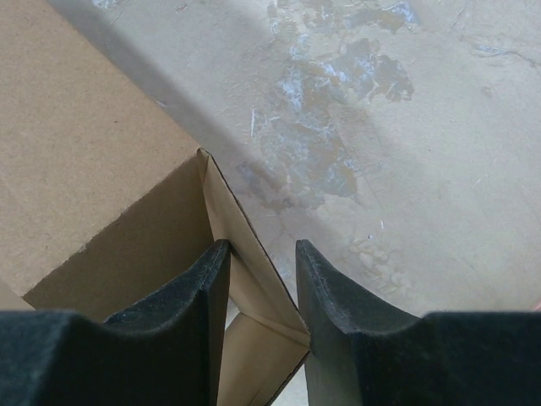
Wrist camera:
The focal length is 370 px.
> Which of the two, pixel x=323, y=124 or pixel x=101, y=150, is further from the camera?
pixel x=323, y=124
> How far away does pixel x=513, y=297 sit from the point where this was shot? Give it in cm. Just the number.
27.4
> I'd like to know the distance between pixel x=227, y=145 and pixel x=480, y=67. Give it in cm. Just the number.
19.8
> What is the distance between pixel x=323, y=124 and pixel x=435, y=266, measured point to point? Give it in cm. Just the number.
13.5
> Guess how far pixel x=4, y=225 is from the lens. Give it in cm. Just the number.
11.4
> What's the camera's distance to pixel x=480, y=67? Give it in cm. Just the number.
27.5
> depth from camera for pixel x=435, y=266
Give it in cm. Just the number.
27.5
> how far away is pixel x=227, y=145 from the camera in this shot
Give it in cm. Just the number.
27.7
